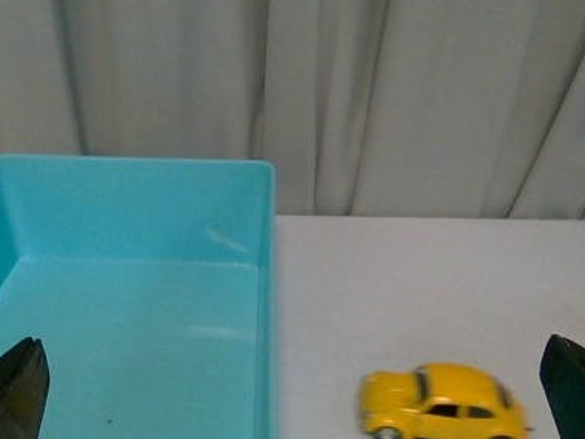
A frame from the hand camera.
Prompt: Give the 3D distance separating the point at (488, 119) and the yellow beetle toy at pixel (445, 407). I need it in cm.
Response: ~28.6 centimetres.

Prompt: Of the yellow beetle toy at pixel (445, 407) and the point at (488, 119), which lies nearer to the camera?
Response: The yellow beetle toy at pixel (445, 407).

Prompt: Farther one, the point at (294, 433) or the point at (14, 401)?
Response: The point at (294, 433).

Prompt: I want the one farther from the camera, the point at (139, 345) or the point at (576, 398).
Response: The point at (139, 345).

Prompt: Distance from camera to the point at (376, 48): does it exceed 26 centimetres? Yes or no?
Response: Yes.

